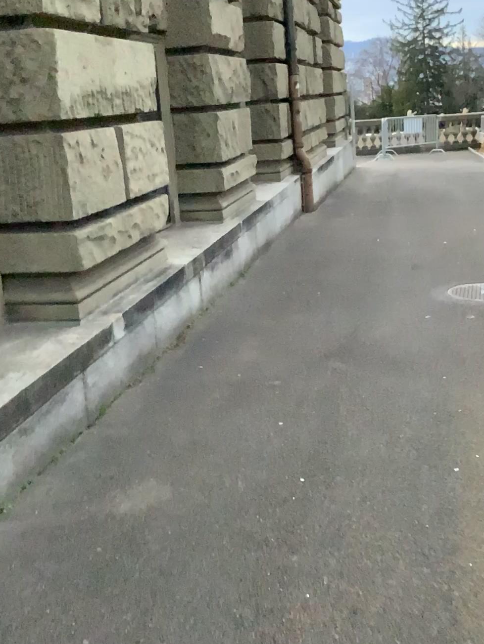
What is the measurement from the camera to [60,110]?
4.09 meters

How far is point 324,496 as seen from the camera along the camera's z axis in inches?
124

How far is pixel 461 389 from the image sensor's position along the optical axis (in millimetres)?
4231

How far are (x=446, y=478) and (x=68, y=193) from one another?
2.35 metres

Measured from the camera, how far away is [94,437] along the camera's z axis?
3774 millimetres

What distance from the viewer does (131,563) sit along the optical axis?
275 centimetres

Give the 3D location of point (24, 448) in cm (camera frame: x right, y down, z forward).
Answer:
(-90, 52, 334)

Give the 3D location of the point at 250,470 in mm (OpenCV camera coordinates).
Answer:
(35, 624, 3394)

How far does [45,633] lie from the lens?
241cm

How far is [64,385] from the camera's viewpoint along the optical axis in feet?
12.3

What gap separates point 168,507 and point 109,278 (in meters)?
2.04

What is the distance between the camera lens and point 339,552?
277 cm

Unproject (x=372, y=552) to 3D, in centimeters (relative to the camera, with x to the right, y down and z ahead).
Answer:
(44, 78, 276)

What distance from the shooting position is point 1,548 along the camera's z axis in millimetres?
2873
